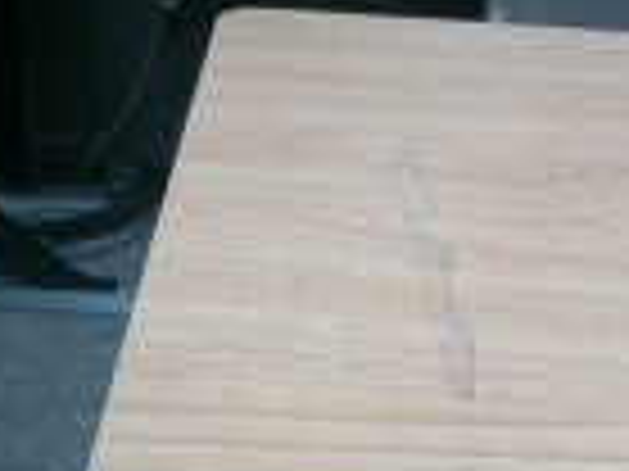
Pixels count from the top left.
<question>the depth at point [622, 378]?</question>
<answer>Close to 25.2 cm.</answer>
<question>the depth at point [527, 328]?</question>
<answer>Close to 26.9 cm.</answer>
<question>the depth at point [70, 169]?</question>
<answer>Close to 144.9 cm.</answer>
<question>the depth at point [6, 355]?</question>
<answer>Close to 119.3 cm.</answer>
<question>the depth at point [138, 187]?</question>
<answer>Close to 146.1 cm.</answer>
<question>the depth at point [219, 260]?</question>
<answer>Close to 29.3 cm.</answer>
